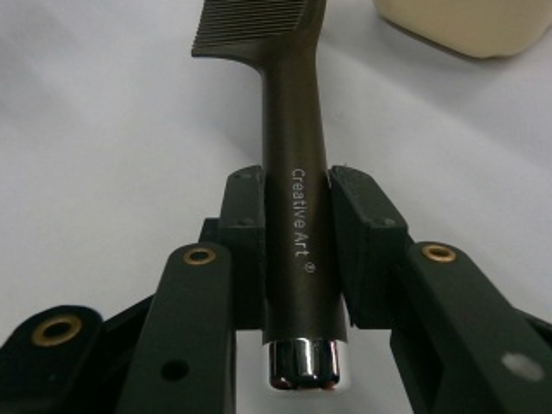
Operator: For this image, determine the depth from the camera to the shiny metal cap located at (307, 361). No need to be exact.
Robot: around 3 inches
